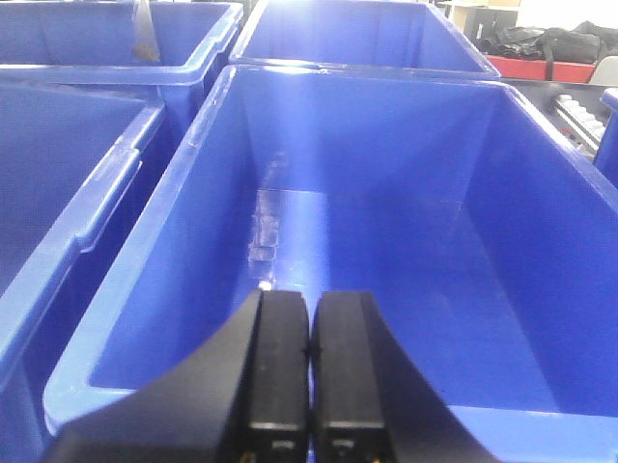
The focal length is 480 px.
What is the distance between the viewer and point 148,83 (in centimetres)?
48.1

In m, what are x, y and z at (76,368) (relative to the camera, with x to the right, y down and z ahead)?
(-0.101, 0.072, 0.220)

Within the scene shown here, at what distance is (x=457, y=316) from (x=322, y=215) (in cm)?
20.6

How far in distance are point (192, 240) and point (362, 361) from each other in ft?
1.027

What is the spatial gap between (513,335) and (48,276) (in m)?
0.394

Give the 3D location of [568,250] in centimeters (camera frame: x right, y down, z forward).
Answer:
(22.5, 3.3, 40.1)

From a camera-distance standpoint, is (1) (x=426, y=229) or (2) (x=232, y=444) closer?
(2) (x=232, y=444)

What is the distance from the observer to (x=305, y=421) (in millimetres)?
80

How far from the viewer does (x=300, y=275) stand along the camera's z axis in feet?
1.669

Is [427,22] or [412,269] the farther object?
[427,22]

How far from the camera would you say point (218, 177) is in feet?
1.538

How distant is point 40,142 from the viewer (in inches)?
19.68

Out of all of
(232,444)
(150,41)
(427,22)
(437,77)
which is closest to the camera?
(232,444)

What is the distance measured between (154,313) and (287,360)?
228mm

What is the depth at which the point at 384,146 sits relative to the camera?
60.5 cm

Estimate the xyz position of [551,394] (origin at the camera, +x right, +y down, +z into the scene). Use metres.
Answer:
(0.211, 0.153, 0.400)

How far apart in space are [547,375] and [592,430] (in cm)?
22.7

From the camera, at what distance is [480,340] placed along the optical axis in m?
0.446

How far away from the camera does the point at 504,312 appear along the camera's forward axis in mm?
475

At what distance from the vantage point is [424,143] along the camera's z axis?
1.968 feet

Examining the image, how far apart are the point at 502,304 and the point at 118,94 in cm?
43.9

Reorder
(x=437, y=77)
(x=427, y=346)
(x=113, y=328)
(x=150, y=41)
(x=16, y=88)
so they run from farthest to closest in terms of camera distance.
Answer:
(x=150, y=41)
(x=437, y=77)
(x=16, y=88)
(x=427, y=346)
(x=113, y=328)

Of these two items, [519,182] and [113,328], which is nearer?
[113,328]
